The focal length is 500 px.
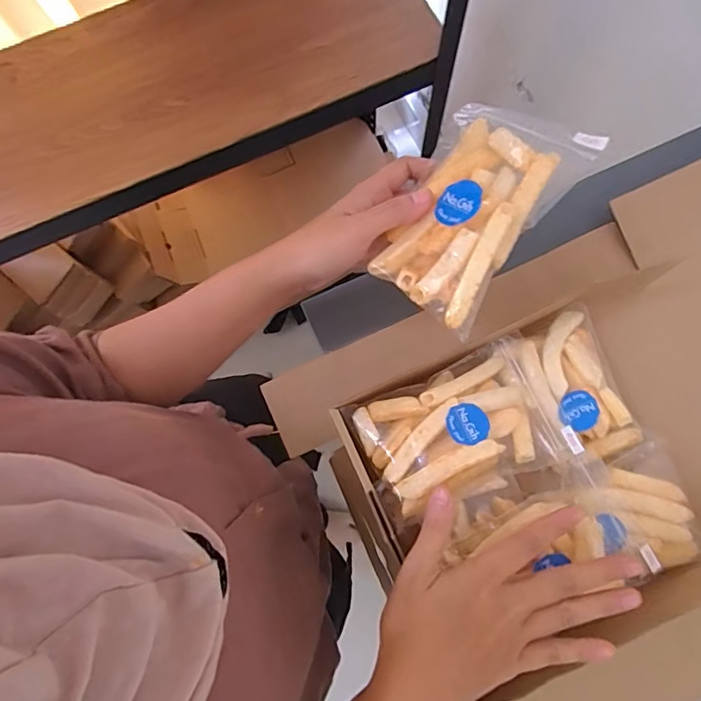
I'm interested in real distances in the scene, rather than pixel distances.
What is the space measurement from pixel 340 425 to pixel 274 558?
95mm

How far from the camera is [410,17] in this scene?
746mm

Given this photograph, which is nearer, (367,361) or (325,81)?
(367,361)

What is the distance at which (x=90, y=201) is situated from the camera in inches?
27.57

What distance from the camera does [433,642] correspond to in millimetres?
265

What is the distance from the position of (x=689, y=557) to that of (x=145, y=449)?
0.365 m

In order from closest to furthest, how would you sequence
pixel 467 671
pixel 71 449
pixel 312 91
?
pixel 71 449, pixel 467 671, pixel 312 91

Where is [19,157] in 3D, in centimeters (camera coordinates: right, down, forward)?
(-49.6, -28.9, 75.5)

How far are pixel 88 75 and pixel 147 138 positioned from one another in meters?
0.152

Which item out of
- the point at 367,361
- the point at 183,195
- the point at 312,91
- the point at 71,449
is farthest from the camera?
the point at 183,195

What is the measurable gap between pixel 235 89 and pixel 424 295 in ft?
1.972

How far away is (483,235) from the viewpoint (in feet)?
0.923

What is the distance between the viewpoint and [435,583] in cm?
27.8

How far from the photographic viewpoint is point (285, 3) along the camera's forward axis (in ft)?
2.559

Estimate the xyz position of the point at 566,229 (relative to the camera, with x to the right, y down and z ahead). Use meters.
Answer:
(0.195, -0.109, 0.448)

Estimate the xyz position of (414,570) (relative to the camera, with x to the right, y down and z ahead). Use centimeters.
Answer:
(3.7, 12.9, 28.6)

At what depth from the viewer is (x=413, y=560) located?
290 millimetres

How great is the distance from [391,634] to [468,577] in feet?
0.180

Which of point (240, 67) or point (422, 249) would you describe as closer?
point (422, 249)

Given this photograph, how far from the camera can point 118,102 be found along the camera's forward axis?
748 millimetres

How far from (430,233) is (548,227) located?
0.203 m

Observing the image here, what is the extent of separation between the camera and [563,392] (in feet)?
1.185

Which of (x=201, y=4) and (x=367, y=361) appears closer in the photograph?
(x=367, y=361)
